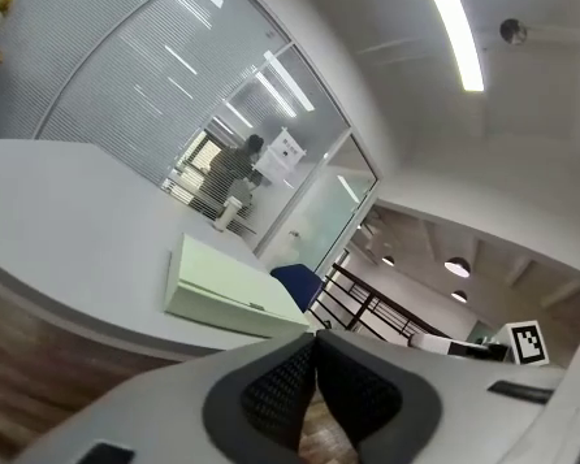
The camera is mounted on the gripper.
Checking the spot at pixel <366, 265> against the spot at pixel <298, 154>, the one with less depth is the spot at pixel <298, 154>.
Measured from the camera, the spot at pixel <362, 270> is 19.1 feet away.
Along the camera's viewing axis, the spot at pixel <418, 289> is 17.0 feet out.
The camera depth at the spot at pixel <449, 96> is 5.3 feet.
